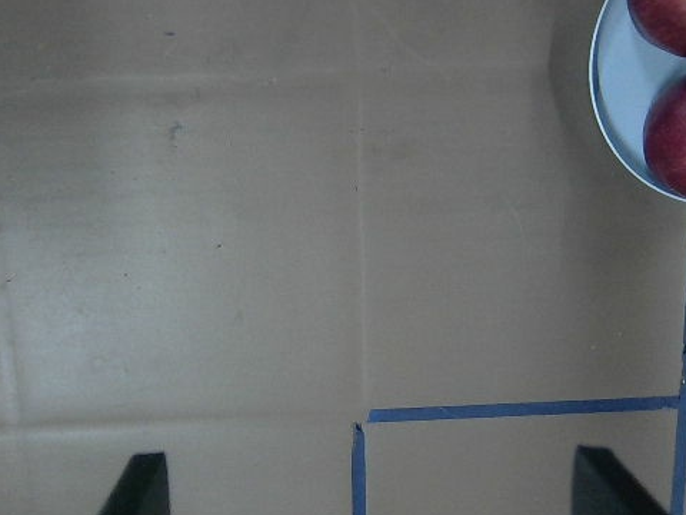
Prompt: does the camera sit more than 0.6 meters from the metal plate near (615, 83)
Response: no

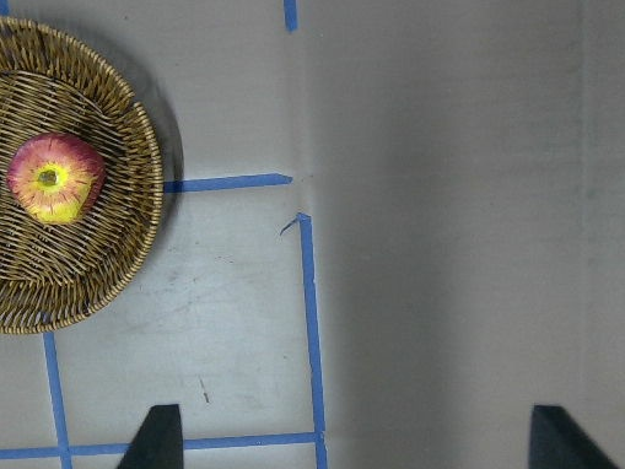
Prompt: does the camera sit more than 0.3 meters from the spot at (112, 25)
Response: yes

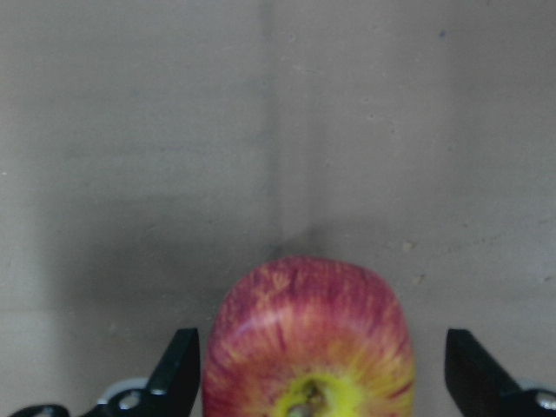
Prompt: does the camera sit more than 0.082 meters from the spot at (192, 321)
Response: yes

